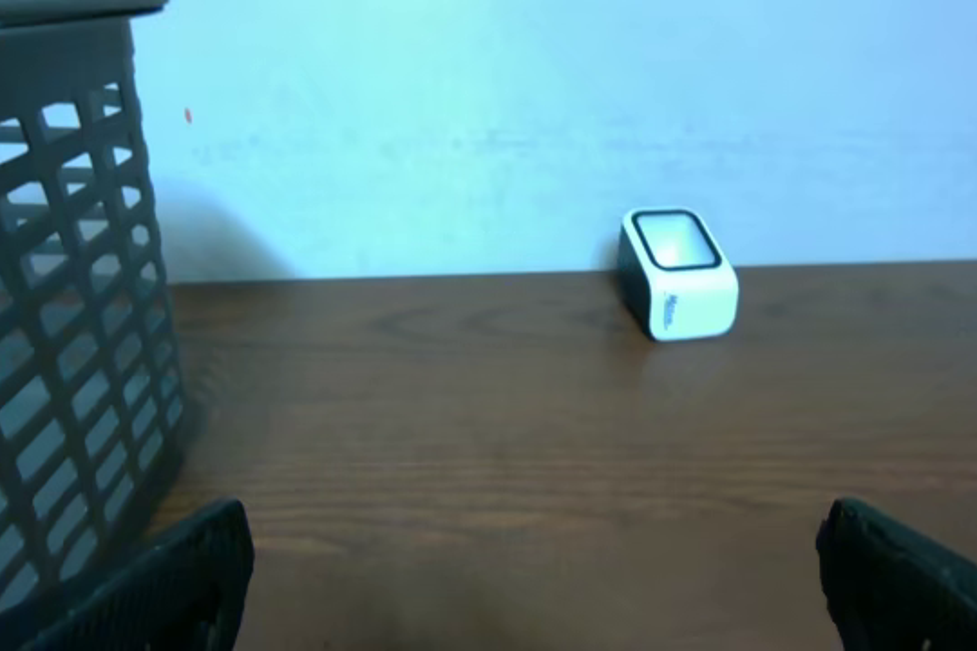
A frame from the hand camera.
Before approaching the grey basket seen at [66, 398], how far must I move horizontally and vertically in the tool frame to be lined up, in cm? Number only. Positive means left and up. [20.4, -6.9]
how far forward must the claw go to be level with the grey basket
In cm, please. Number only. 14.4
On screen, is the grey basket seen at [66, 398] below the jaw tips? no
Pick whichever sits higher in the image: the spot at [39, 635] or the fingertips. the fingertips
